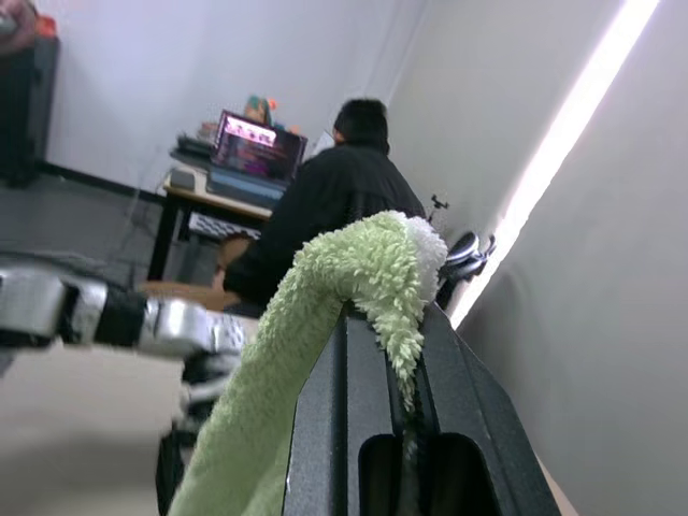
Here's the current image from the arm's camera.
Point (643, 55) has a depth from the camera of 40 inches.
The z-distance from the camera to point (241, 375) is 4 inches.
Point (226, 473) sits 5 inches from the camera.
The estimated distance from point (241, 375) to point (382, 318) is 2 inches.
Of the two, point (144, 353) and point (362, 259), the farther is point (144, 353).
